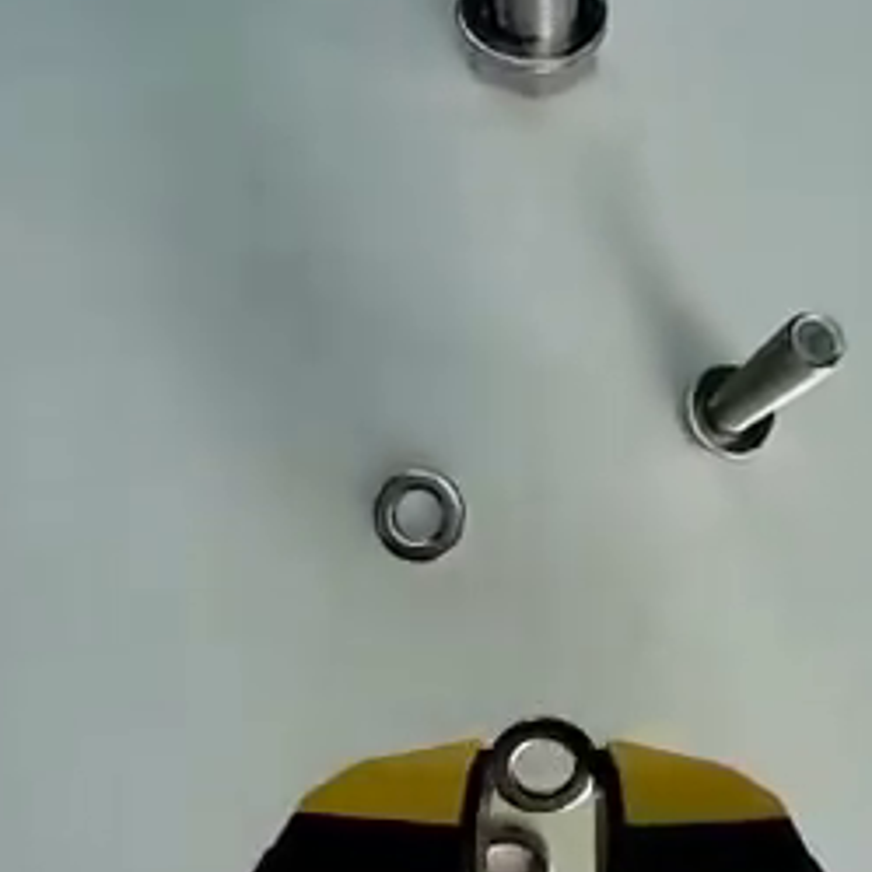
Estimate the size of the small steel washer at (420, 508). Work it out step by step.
Real span ≈ 2.0 cm
Opposite edges: (420, 471), (420, 562)
Span in pixels = 562 − 471 = 91 px
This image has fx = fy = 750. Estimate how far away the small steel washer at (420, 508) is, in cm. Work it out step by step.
Depth = focal length × real span / span in pixels = 750 × 2.0 / 91 = 16.5 cm
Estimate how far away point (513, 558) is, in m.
0.159
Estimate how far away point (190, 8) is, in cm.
19.0
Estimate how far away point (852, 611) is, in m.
0.152
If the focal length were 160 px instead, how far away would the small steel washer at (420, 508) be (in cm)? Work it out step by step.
Depth = focal length × real span / span in pixels = 160 × 2.0 / 91 = 3.5 cm
